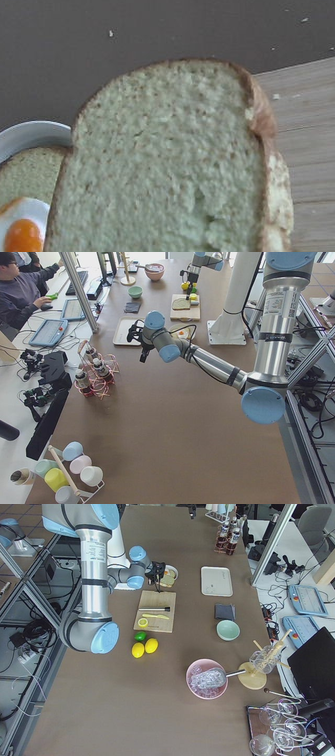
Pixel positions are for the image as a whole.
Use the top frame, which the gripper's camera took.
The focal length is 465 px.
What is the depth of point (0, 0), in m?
0.459
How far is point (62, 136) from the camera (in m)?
0.378
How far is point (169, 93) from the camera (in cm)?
17.5
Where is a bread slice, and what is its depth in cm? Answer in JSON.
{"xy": [169, 202], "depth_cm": 16.1}
